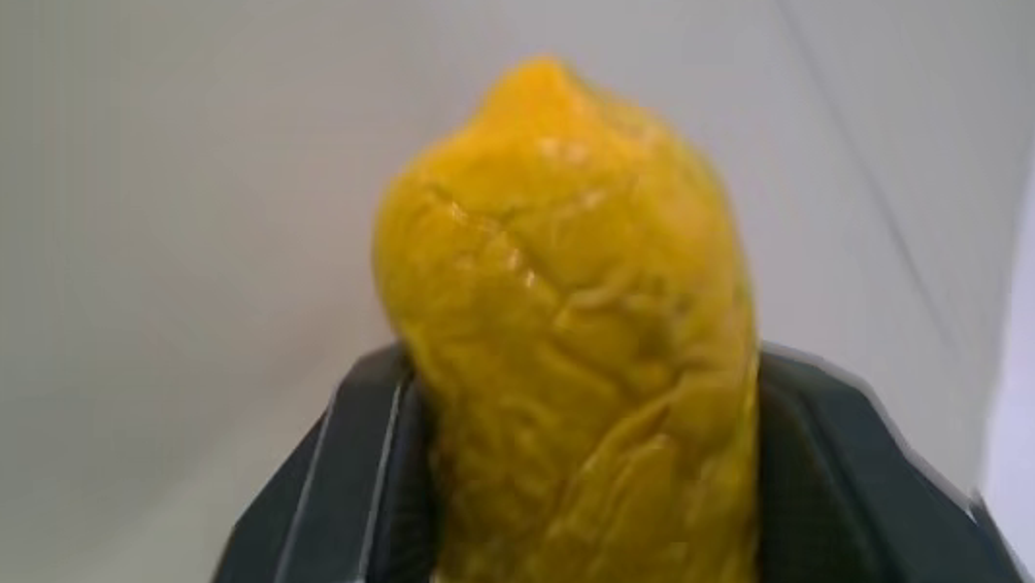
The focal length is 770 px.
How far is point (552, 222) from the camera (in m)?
0.073
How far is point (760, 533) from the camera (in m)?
0.078
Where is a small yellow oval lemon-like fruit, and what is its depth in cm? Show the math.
Pixel: (560, 265)
Edges: (436, 414), (755, 347)
Size in the image = sqrt((755 - 436)^2 + (414 - 347)^2) = 326 px
Actual size: about 3.2 cm
Distance from the camera = focal length * actual size / size in the image = 770 * 3.2 / 326 = 7.6 cm
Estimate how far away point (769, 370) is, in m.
0.078
